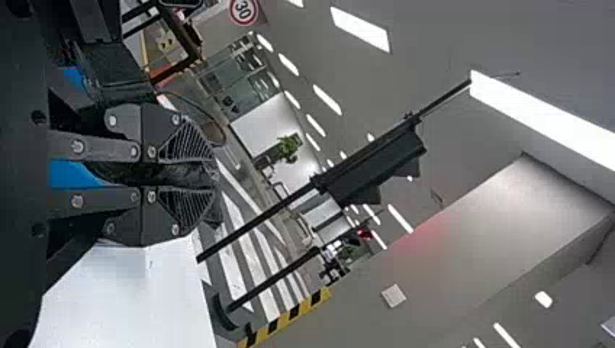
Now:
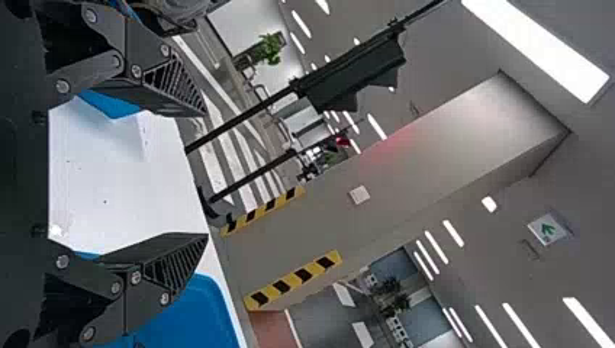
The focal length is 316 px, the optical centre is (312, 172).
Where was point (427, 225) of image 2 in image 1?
[477, 331]
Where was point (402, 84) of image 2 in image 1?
[423, 173]
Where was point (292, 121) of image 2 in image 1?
[311, 215]
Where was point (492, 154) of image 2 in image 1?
[538, 241]
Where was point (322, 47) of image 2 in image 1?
[337, 144]
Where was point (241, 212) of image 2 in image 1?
[262, 321]
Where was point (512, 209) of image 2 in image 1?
[574, 304]
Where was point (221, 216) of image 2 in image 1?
[239, 328]
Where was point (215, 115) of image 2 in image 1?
[235, 215]
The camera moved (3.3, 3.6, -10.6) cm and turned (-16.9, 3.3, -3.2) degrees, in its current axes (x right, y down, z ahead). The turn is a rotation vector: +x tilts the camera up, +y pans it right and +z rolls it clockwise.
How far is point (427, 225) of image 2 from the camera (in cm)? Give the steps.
Same point in image 1: (477, 331)
Lens distortion: small
Corrected for the turn = (477, 331) rotated by (16.9, -3.3, 3.2) degrees = (435, 231)
Shift in x = 435 − 427 = 8 px, too small to triangulate
Estimated depth ≈ 271.6 cm
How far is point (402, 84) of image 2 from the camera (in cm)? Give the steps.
Same point in image 1: (423, 173)
Lens distortion: small
Corrected for the turn = (423, 173) rotated by (16.9, -3.3, 3.2) degrees = (409, 84)
Shift in x = 409 − 402 = 7 px, too small to triangulate
Estimated depth ≈ 469.8 cm
